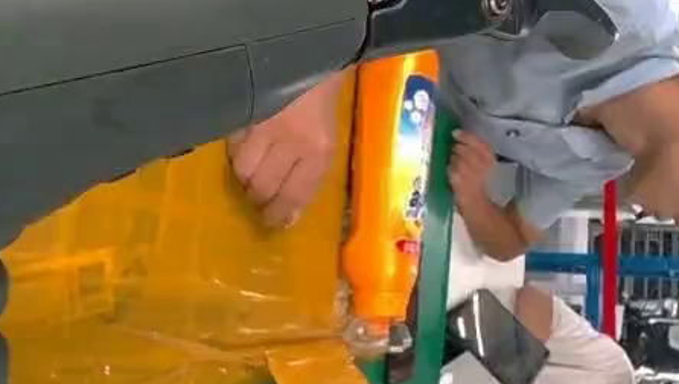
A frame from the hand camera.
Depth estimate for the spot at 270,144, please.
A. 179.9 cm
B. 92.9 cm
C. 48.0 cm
C. 48.0 cm
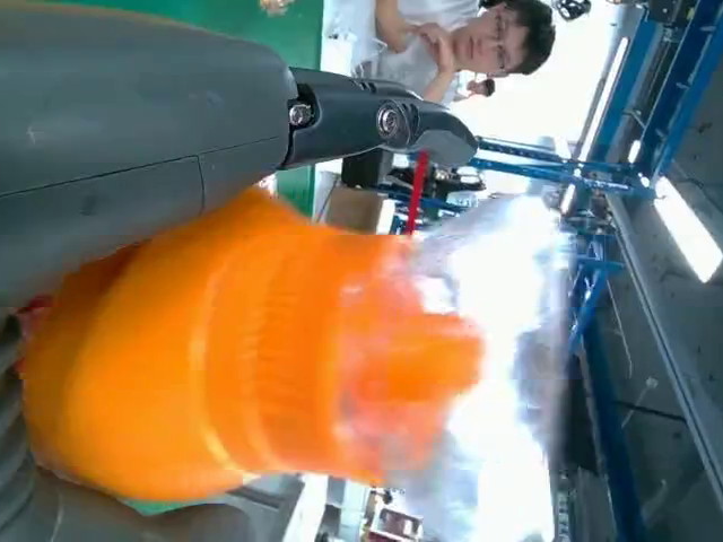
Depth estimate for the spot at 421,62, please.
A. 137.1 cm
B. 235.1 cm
A. 137.1 cm
